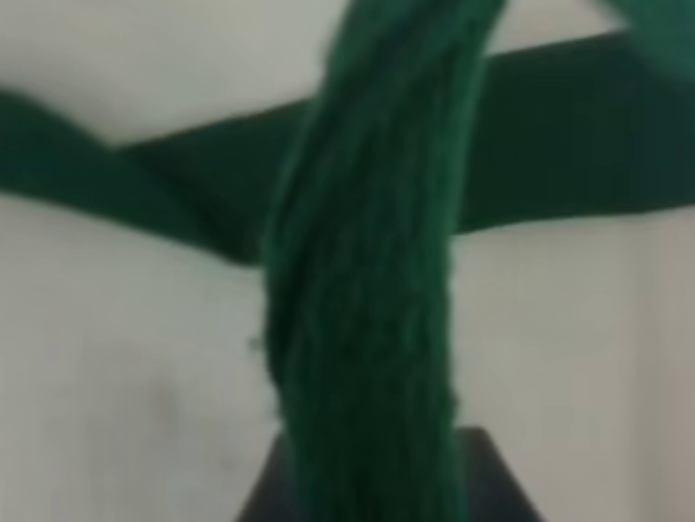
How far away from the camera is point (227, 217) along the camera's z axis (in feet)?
1.182

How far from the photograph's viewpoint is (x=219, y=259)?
1.204 ft

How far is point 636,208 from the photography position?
359 mm

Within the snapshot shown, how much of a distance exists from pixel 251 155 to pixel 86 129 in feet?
0.154

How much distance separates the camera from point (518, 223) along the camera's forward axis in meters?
0.358

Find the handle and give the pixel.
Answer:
[390, 306]

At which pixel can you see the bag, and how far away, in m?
(56,437), 0.368 m

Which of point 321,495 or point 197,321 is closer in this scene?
point 321,495

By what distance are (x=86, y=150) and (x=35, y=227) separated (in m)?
0.027

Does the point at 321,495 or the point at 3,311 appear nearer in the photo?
the point at 321,495

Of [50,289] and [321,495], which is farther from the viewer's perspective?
[50,289]

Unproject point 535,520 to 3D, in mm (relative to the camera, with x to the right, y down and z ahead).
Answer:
(14, 20, 101)

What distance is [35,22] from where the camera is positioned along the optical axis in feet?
1.184

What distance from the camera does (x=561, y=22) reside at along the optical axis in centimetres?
35.3

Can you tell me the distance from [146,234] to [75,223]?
2.0 cm

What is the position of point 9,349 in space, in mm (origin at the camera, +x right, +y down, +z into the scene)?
(-95, 25, 367)

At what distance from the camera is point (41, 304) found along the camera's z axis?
0.368 m

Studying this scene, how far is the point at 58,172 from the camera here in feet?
1.176

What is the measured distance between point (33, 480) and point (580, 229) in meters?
0.168
